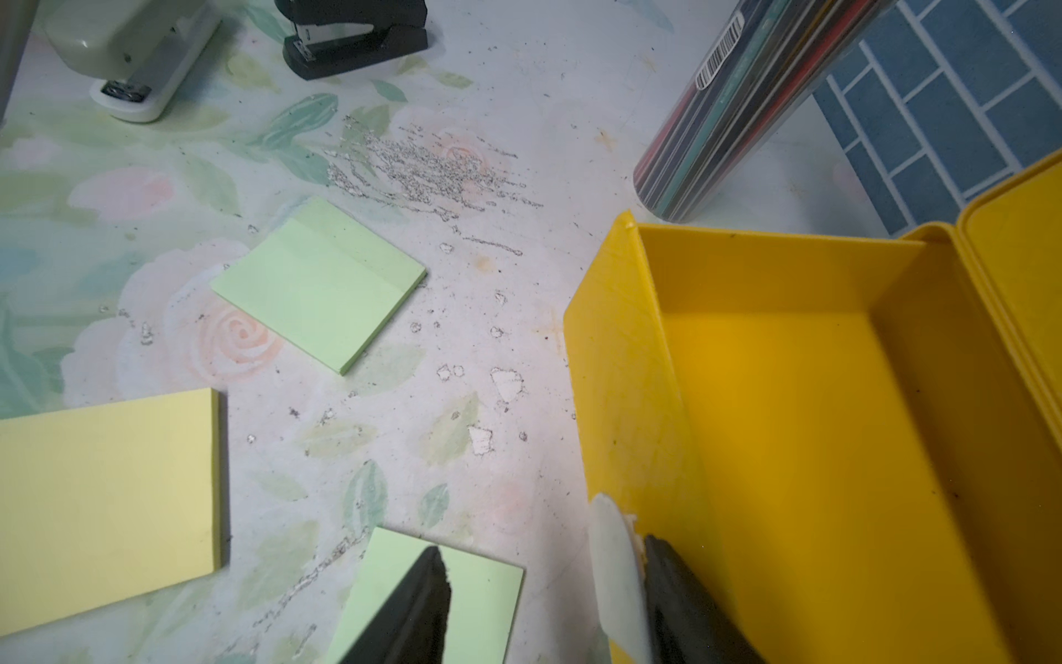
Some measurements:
1. Would you say the light green sticky note at (322,282) is wider than 2 inches?
1: Yes 2: No
1: Yes
2. If you stretched a string from the pale yellow sticky note at (108,473) straight to the light green sticky note at (322,282), how long would it be?
1: 4.7 inches 2: 2.8 inches
1: 4.7 inches
3. what depth is the light green sticky note at (322,282) at
1: 14.3 inches 2: 8.4 inches
2: 8.4 inches
